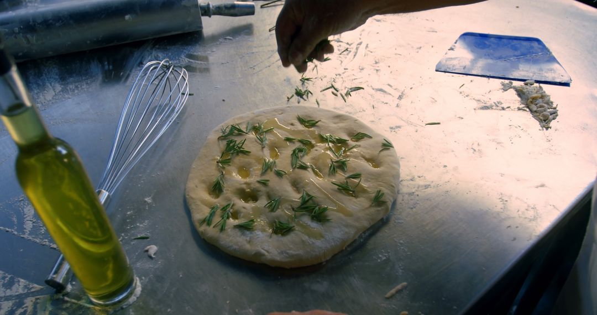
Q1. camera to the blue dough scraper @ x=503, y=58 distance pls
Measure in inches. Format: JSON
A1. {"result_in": 32.3}

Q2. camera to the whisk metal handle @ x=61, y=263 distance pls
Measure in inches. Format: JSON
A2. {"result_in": 22.1}

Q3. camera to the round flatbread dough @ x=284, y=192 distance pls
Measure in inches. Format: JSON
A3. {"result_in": 24.1}

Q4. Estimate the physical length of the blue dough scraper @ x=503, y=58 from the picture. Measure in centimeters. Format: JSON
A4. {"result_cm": 18.4}

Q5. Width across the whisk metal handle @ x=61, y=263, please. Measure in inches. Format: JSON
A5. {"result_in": 0.8}

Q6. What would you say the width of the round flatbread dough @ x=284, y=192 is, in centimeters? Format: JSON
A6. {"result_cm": 24.6}

